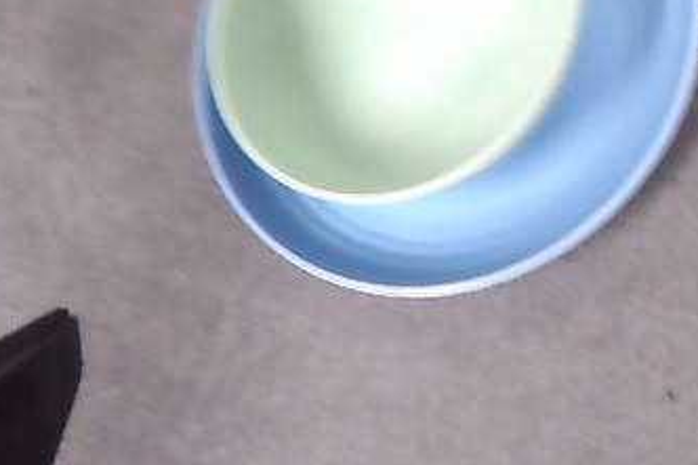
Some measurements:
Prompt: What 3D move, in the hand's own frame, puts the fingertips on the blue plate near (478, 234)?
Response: 1.8 centimeters right, 9.7 centimeters down and 20.5 centimeters forward

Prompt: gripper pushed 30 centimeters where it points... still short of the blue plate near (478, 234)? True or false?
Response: false

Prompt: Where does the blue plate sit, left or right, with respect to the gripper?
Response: right

